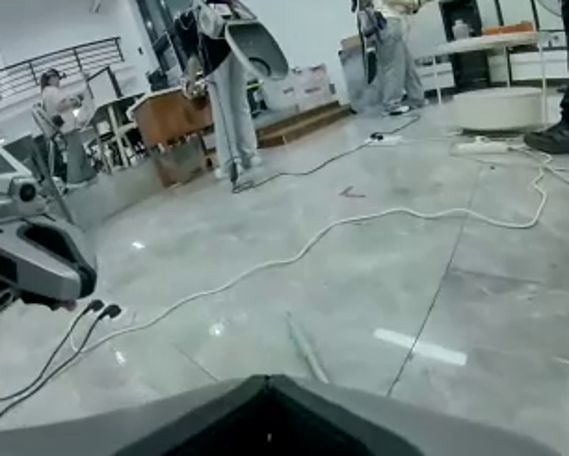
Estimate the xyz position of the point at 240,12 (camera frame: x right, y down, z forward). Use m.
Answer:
(-0.243, -1.304, 1.456)

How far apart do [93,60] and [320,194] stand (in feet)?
29.97

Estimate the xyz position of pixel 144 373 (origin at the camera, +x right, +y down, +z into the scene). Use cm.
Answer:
(-26.5, 27.8, 46.2)

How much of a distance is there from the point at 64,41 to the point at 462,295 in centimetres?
997.1

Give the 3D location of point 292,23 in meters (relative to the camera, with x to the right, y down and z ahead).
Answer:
(0.172, -3.190, 3.878)

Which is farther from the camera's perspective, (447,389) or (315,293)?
(315,293)

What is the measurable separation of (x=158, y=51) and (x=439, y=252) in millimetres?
8572

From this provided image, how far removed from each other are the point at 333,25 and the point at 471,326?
14.583 ft

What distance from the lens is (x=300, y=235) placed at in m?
0.81

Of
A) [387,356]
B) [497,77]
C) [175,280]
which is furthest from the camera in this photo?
[497,77]

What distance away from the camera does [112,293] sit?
0.81m

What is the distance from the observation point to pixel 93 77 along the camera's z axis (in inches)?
110.77

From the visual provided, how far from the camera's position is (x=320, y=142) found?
7.155 ft

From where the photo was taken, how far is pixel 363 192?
97.6cm

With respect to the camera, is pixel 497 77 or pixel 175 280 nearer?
pixel 175 280

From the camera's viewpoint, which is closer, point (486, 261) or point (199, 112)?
point (486, 261)

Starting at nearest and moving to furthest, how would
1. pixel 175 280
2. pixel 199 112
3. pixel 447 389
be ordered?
pixel 447 389 < pixel 175 280 < pixel 199 112

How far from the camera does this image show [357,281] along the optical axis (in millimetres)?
555

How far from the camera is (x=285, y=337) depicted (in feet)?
1.54

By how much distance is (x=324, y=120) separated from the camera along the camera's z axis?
10.282 ft

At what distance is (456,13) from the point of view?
7.662ft

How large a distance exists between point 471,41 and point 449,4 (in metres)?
2.31

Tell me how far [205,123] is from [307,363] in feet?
7.73
